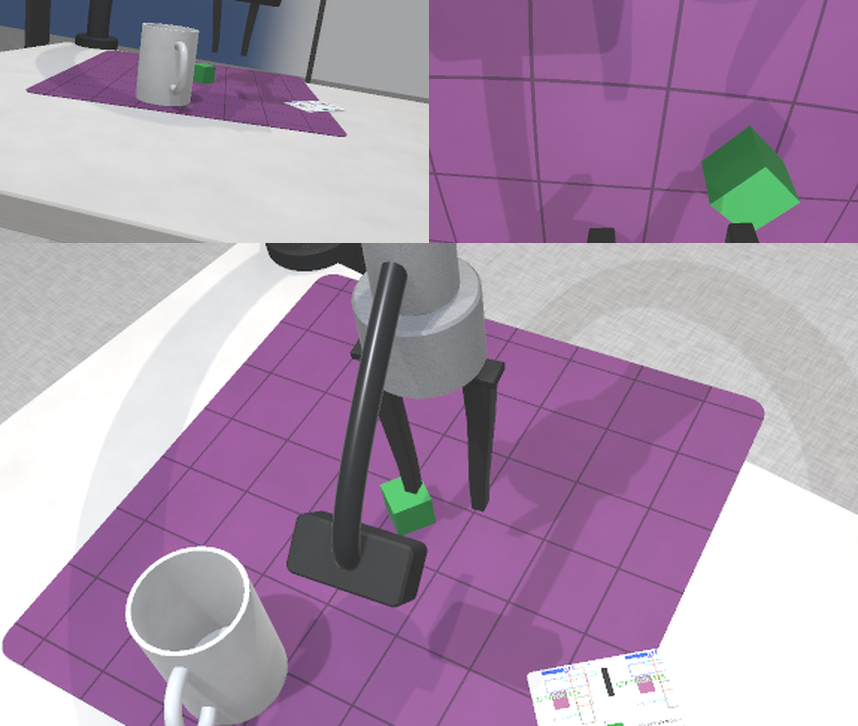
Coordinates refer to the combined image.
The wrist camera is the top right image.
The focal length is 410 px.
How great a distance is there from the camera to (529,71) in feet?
0.530

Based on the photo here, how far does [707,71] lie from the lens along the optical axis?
0.163 m

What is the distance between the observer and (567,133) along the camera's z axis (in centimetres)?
17.9

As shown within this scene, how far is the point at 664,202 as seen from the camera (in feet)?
0.667

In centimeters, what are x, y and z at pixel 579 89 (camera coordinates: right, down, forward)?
(-2.6, -1.3, 16.7)

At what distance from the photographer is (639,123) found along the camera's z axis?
17.7cm

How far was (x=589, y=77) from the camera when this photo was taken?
0.164m

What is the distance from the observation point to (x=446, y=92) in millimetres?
165

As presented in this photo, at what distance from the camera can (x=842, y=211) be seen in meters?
0.211
